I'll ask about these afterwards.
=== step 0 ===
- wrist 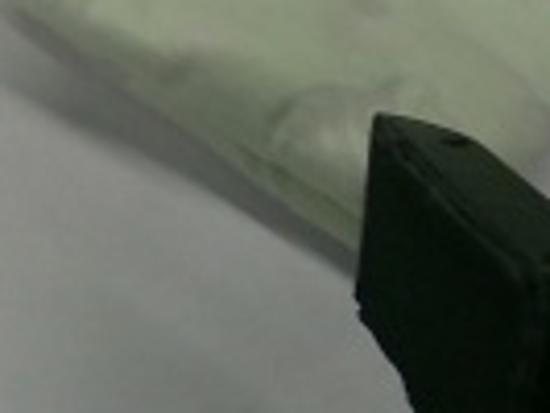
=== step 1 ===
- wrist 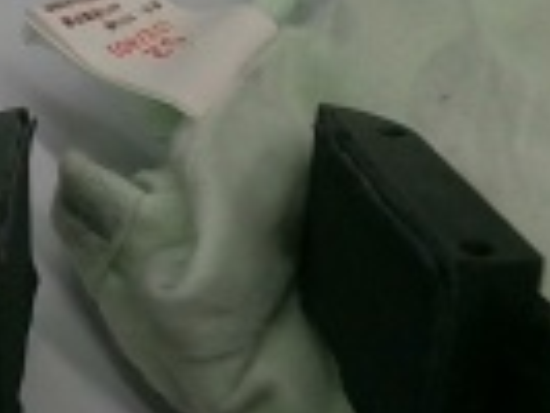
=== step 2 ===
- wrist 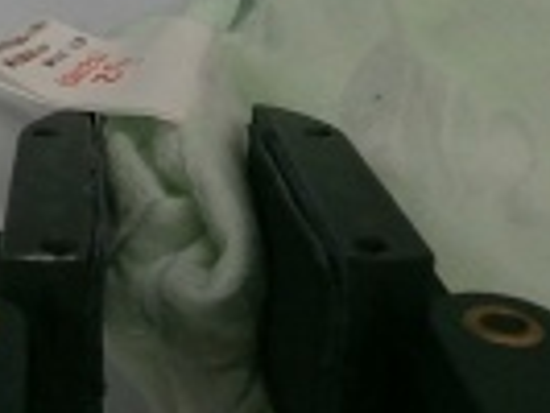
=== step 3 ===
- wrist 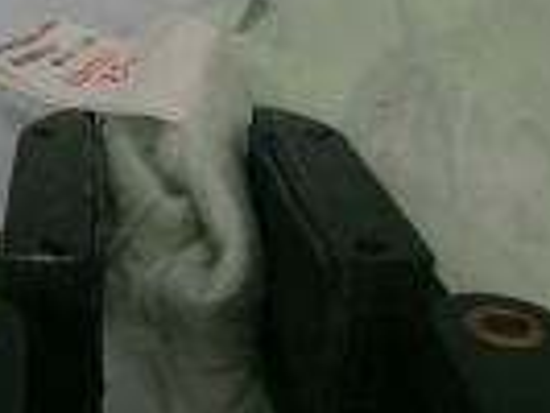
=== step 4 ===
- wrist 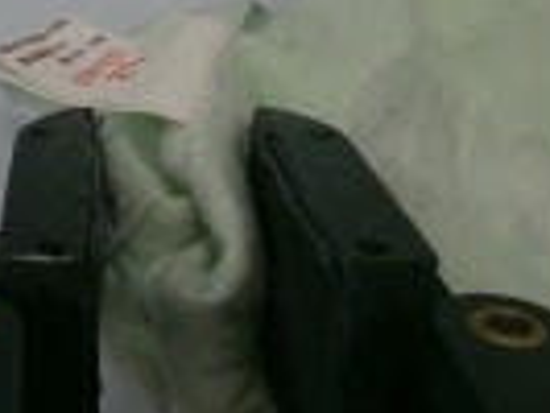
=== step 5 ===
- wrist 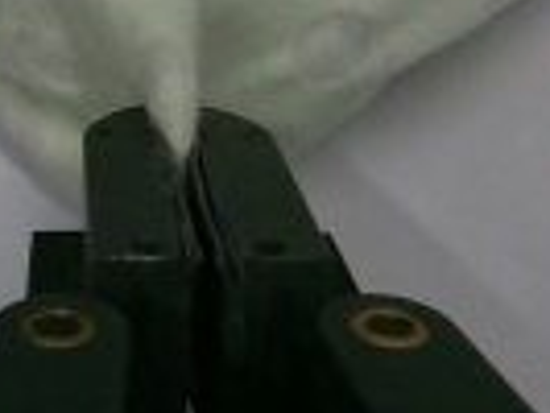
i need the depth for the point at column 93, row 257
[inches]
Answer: 2.9
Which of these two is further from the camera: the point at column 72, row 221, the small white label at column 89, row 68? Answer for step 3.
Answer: small white label at column 89, row 68
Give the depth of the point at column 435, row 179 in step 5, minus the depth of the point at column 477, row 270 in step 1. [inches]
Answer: 1.9
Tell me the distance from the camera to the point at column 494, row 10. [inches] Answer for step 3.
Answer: 4.7
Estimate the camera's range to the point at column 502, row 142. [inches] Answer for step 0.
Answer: 6.4
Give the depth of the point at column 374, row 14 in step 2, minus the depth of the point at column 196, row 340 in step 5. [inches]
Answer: 1.2
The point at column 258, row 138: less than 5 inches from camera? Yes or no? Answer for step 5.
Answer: yes
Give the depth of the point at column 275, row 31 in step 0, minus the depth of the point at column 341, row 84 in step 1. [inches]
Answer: 2.2
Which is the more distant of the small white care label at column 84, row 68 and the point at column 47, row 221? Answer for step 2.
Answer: small white care label at column 84, row 68
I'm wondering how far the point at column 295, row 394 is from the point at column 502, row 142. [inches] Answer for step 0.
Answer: 2.2
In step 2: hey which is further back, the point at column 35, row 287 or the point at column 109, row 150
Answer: point at column 109, row 150
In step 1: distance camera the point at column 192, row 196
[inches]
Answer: 3.5
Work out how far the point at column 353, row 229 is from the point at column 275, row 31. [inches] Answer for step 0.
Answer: 1.5
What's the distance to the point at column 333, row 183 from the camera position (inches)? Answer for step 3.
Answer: 3.2
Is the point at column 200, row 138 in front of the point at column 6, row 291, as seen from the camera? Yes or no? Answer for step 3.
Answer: no
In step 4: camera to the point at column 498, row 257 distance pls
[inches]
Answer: 4.1
